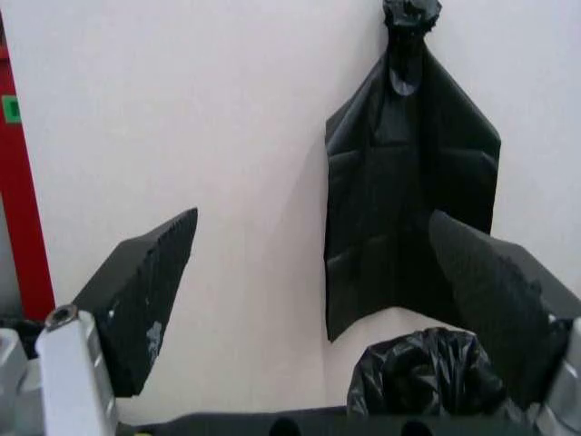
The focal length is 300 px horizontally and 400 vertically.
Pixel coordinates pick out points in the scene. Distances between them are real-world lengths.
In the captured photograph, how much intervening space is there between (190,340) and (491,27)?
2.129ft

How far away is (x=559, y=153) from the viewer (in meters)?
0.53

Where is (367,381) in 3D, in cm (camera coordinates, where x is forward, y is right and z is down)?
(34.2, 9.1, 14.1)

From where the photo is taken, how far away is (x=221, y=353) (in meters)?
0.54

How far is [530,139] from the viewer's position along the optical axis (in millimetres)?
520

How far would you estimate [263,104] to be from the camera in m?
0.46

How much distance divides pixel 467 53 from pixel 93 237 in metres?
0.65

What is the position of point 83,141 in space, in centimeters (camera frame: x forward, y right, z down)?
(44.6, -31.6, -9.1)

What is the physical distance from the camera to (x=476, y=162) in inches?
17.87

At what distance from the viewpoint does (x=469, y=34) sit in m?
0.48

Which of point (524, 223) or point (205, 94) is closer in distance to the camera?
point (205, 94)

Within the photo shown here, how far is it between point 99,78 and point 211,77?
0.536 ft

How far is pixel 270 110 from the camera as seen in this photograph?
46.7cm

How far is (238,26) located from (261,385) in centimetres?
47.3

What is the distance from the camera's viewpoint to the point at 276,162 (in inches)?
19.01

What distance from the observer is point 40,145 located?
1.443ft

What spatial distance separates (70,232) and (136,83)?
21.2 cm

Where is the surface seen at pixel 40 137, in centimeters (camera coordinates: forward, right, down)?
(43.8, -37.5, -9.3)

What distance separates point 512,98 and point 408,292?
0.31m

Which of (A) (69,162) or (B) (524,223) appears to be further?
(B) (524,223)

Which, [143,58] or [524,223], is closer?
[143,58]
